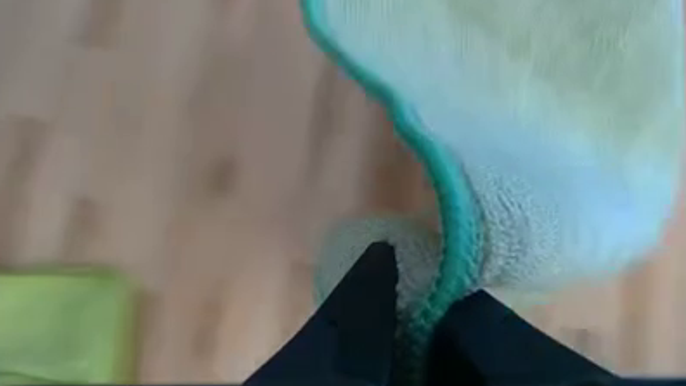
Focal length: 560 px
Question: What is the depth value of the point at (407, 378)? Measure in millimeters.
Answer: The depth of the point at (407, 378) is 91 mm.

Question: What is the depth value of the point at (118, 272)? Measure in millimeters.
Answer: The depth of the point at (118, 272) is 447 mm.

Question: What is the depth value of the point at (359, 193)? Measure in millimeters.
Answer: The depth of the point at (359, 193) is 454 mm.

